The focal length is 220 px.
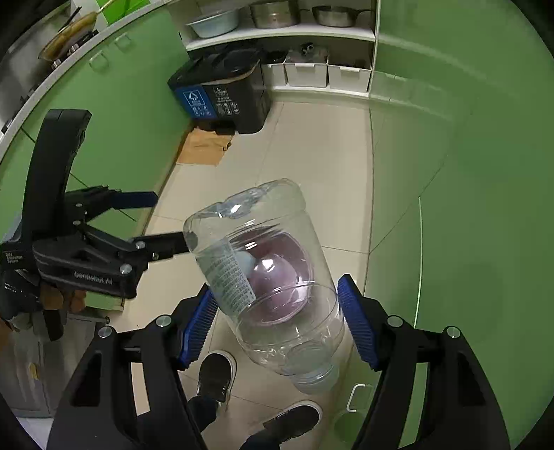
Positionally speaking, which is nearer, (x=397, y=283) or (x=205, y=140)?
(x=397, y=283)

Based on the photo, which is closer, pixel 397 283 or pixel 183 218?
pixel 397 283

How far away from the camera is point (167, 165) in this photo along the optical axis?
935 mm

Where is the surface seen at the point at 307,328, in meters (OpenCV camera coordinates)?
(0.013, 0.045, 0.087)

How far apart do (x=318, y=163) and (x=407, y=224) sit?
22.99 inches

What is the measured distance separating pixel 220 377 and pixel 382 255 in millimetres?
631

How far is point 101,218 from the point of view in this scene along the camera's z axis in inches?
24.07

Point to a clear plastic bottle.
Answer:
(263, 271)

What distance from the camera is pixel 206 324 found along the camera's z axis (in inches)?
3.62

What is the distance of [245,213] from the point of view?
0.293 ft

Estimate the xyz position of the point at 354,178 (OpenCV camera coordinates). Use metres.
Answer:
(0.305, -0.182, 0.801)

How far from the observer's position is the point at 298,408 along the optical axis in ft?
1.604

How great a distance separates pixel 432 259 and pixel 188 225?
27.1cm

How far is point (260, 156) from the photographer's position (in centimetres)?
91.9

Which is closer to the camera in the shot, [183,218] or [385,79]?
[385,79]

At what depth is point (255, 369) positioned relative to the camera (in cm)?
59.0

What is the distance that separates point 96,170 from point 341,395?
108.7 cm

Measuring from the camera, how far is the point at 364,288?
64.2cm
